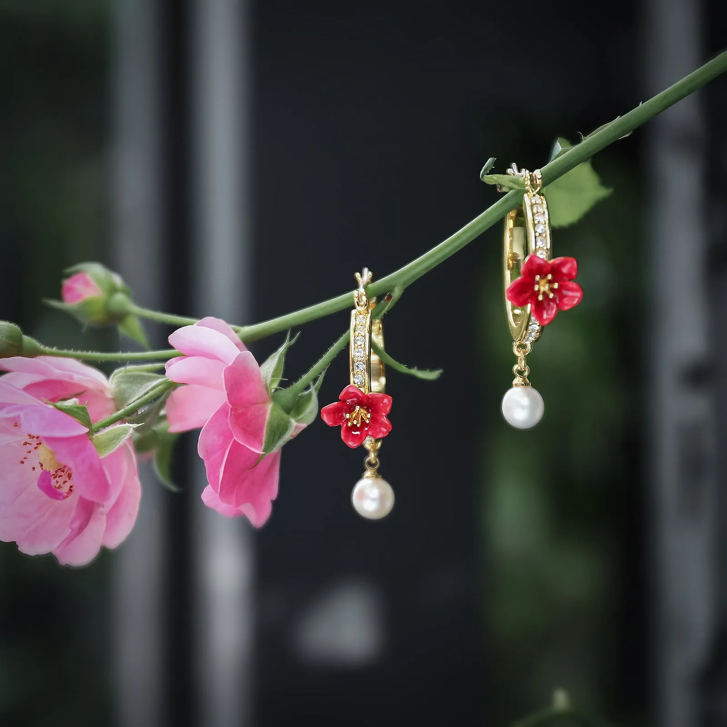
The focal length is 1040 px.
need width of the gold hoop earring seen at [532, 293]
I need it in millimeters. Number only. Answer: 13
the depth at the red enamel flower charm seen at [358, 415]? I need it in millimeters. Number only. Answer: 174
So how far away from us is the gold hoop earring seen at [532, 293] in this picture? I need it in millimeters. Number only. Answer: 165
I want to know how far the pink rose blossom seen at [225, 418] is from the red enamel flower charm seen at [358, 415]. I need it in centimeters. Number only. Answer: 2
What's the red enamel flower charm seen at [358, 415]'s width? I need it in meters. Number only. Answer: 0.01
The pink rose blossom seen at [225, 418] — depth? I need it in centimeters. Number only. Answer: 17
